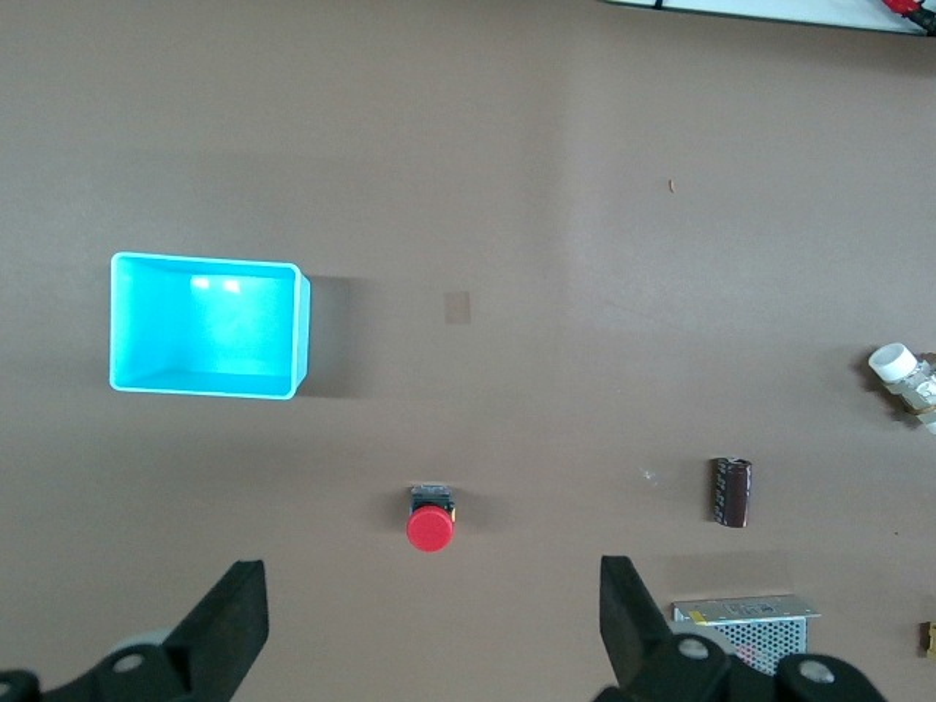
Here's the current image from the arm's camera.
> Give me the depth of the red button seen at column 430, row 527. Roughly is fine. Use a full sentence.
In camera coordinates, the red button seen at column 430, row 527 has a depth of 46 centimeters.
> How far is the blue bin seen at column 199, row 325 from the fingertips, broken down into sideways, up-down and forward-back? Roughly is fine. Use a full sentence.
To bring the fingertips to the blue bin seen at column 199, row 325, the gripper must move 24 centimeters left, 6 centimeters up and 35 centimeters forward.
> Is the red button seen at column 430, row 527 located at the right of the gripper, in this picture?
No.
